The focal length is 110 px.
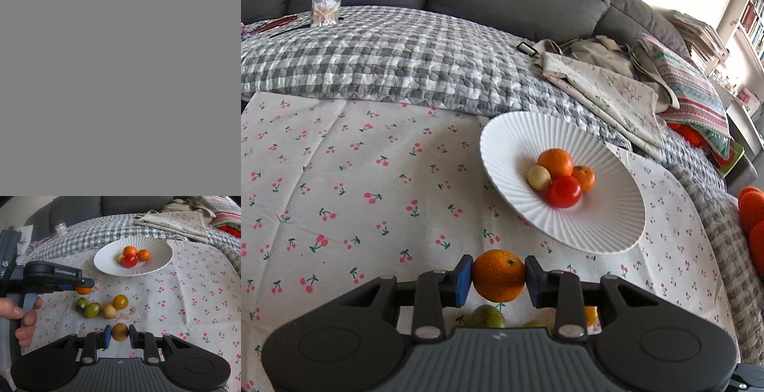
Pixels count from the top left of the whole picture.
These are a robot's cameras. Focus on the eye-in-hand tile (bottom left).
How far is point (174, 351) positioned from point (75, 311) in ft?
0.736

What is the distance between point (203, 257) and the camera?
0.261 metres

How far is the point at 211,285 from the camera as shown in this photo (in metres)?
0.204

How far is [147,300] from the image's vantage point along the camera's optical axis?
220mm

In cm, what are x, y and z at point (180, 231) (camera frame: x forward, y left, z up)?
(33.4, -23.4, 26.9)

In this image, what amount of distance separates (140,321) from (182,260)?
227 millimetres

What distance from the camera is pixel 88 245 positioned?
1.347 feet

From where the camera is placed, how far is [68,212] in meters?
0.712

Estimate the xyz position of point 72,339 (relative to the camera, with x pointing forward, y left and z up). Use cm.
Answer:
(8.2, 3.9, -3.2)

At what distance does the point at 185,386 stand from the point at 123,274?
0.222m

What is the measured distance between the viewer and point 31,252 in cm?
62.9

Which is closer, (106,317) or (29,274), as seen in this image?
(29,274)

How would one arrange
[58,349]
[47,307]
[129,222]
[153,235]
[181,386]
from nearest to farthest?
[181,386] < [58,349] < [47,307] < [153,235] < [129,222]

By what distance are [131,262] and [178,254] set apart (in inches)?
6.63

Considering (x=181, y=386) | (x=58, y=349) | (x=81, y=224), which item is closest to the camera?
(x=181, y=386)

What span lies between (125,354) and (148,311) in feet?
0.290

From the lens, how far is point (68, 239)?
0.438 meters

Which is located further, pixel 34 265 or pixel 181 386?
pixel 34 265

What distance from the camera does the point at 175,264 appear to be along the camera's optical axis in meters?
0.277

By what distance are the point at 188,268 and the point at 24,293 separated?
0.348 meters

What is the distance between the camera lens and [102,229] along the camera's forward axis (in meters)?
0.411

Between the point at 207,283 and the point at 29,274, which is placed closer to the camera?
the point at 29,274

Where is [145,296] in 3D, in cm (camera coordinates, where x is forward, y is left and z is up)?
(22.7, -5.1, 0.8)
